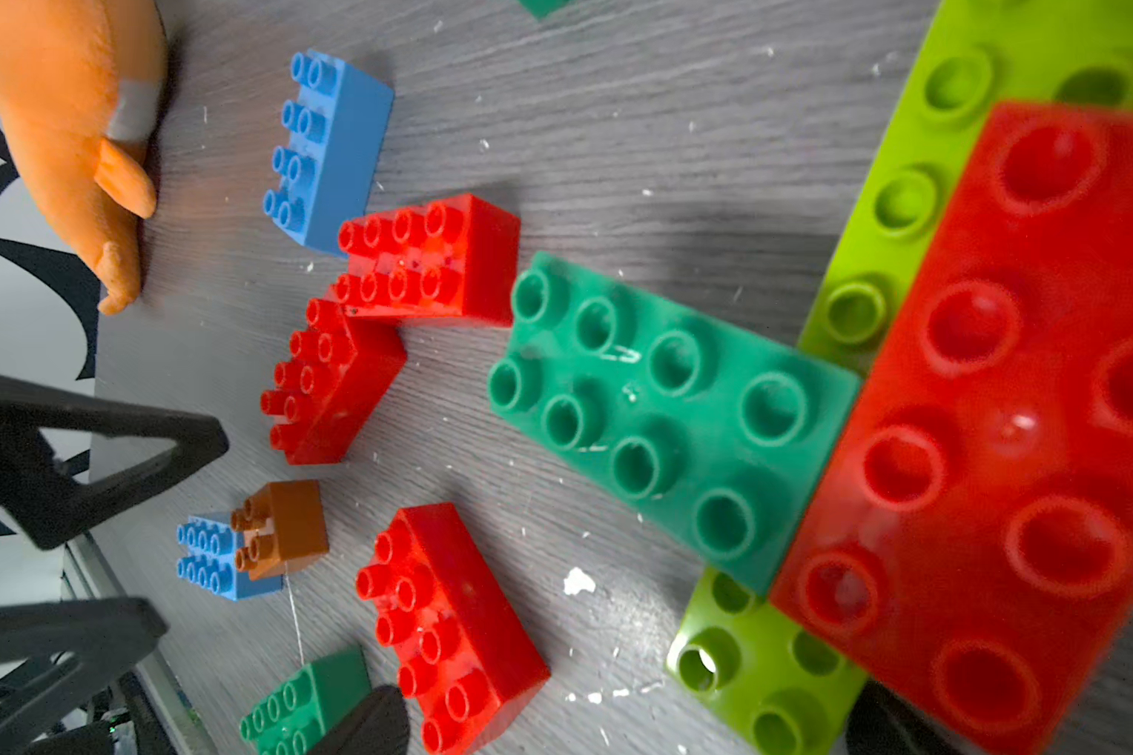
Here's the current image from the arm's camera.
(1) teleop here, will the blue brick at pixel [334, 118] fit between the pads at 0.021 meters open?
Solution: No
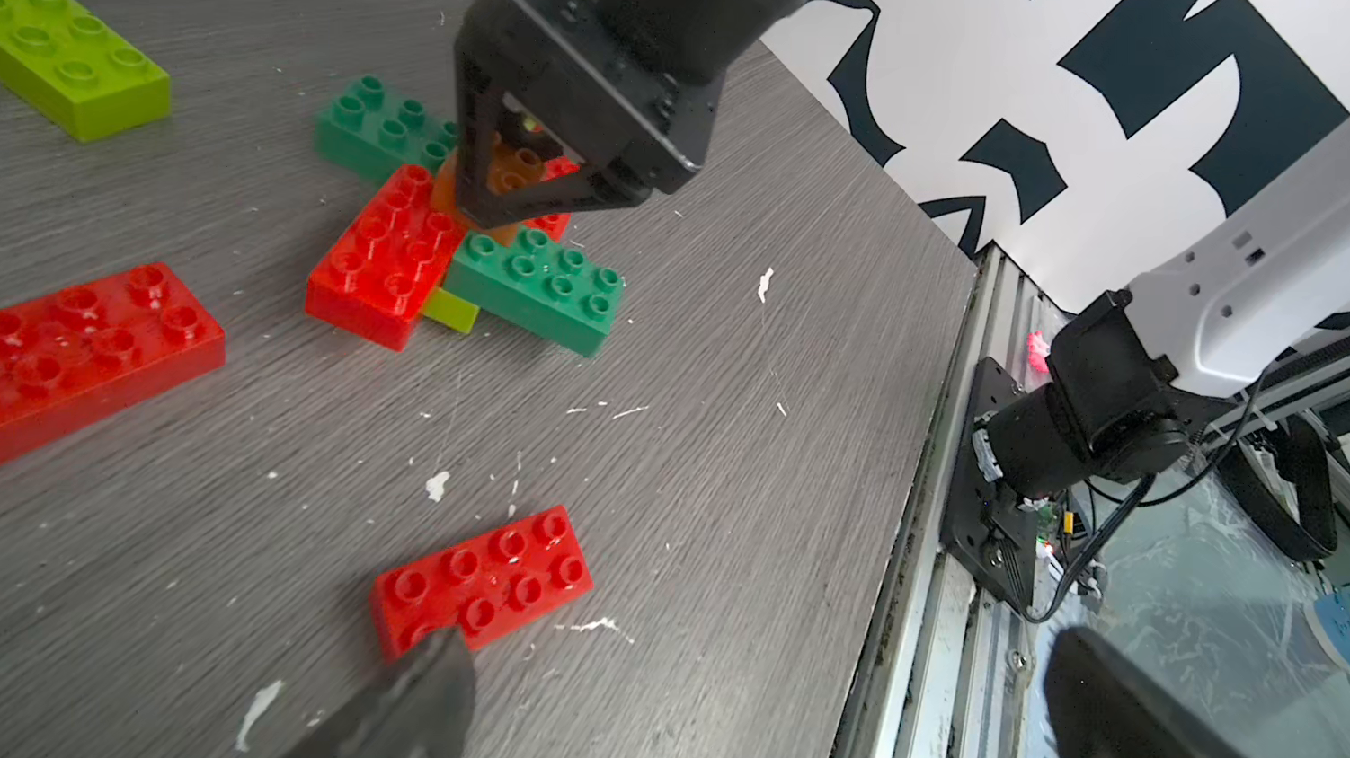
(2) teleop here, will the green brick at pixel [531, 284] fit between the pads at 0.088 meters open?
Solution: Yes
